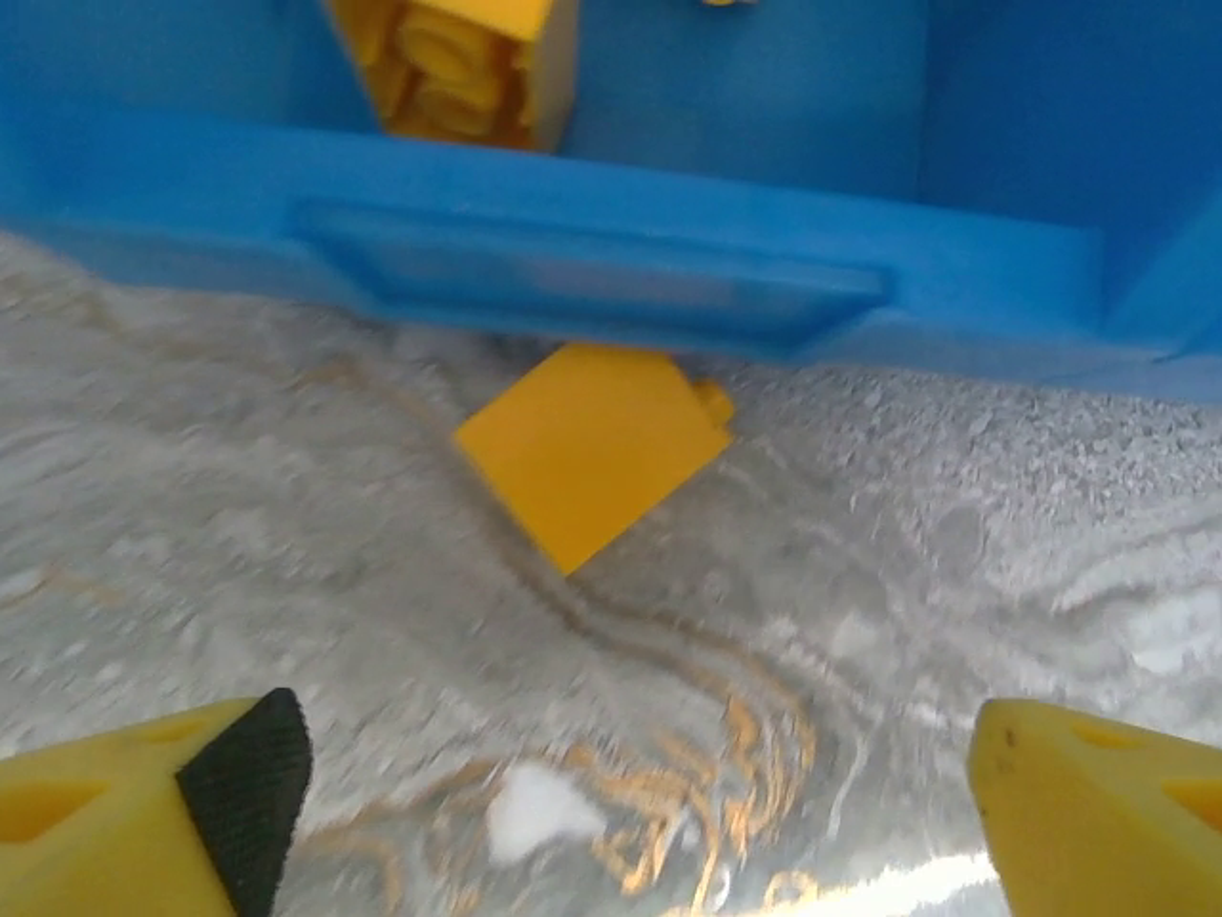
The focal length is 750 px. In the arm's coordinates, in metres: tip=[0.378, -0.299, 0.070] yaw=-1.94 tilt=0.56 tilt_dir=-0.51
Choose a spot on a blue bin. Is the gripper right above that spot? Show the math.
Blue bin: at (951, 186)
Going straight down, the gripper lands at: (607, 673)
Error right in the image ~ 0.061 m
Error up in the image ~ 0.088 m
Image right, in the arm's axes = (cos(yaw), sin(yaw)) = (cos(-1.94), sin(-1.94)) = (-0.361, -0.933)
Image up, in the arm's axes = (-sin(yaw), cos(yaw)) = (0.933, -0.361)
Move = error right * image right + error up * image up = 0.061 * (-0.361, -0.933) + 0.088 * (0.933, -0.361) = (0.060, -0.089) m
New position = tip + move = (0.378, -0.299) + (0.060, -0.089) = (0.438, -0.388) m
Distance to move = sqrt(0.060**2 + (-0.089)**2) = 0.107 m
Lined up (within 0.02 m)? 0.107 >= 0.02, so no
